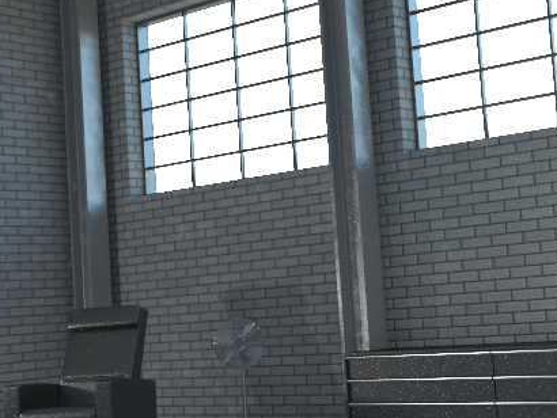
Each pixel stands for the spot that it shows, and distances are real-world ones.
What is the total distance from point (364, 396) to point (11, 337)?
3.29m

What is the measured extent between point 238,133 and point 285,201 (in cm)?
88

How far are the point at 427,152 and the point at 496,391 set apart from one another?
5.87 feet

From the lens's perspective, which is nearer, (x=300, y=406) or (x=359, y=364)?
(x=359, y=364)

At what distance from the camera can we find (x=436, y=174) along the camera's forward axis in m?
8.00

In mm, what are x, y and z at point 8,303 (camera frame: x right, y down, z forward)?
(-2118, 742, 9673)

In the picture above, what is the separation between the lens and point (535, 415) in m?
6.88

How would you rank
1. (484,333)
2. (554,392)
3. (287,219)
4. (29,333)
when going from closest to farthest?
(554,392) < (484,333) < (287,219) < (29,333)

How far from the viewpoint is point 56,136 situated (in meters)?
10.2

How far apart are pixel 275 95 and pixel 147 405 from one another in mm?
2570

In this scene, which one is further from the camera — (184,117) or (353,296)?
(184,117)

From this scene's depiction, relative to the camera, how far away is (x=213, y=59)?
972 cm

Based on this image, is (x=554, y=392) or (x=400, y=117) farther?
(x=400, y=117)

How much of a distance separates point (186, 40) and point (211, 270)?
1.94m

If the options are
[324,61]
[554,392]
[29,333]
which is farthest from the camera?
[29,333]

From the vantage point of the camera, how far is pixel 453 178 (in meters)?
7.91

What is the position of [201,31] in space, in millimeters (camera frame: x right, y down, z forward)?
(-619, -1439, 9814)

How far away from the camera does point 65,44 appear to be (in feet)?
33.5

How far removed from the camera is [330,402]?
8577mm

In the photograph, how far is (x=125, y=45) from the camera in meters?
10.2

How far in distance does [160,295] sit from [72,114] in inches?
67.8

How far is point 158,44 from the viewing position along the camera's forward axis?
33.3 feet

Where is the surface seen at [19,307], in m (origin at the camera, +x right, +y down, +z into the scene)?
(-2.05, 0.78, 9.74)
